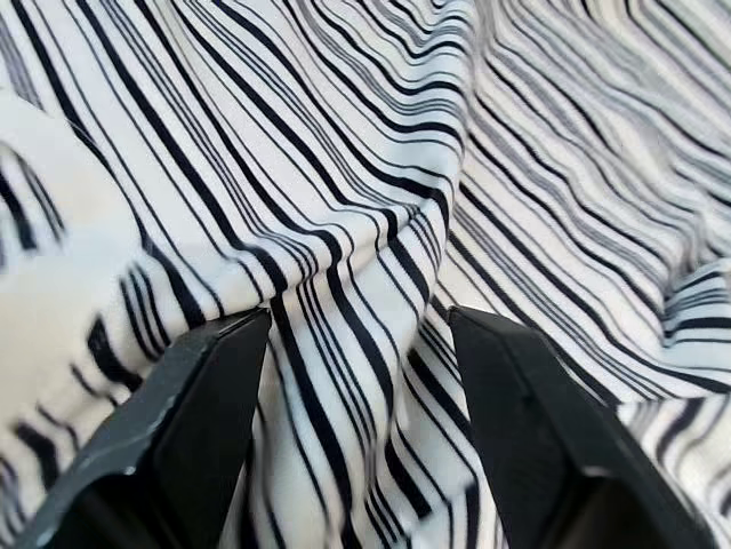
Q: I want the depth gap: how far behind the point at x=111, y=379 is the point at x=568, y=344?
A: 57 mm.
Q: please estimate depth for the point at x=351, y=149
A: 141 mm.
Q: How much distance separates the camera from the point at x=29, y=228?
A: 91 mm.
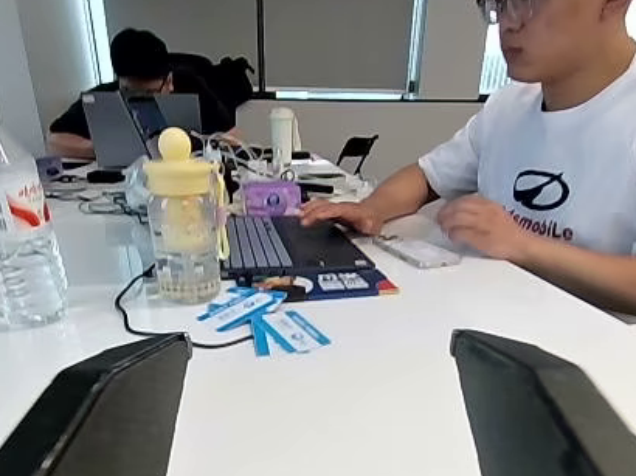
Q: I want the depth gap: how far behind the point at x=177, y=135 is the point at x=518, y=64?
A: 186 mm.
Q: please estimate depth for the point at x=593, y=326
A: 546 mm.
Q: How much distance separates the camera from the point at x=6, y=250?
A: 487 mm.
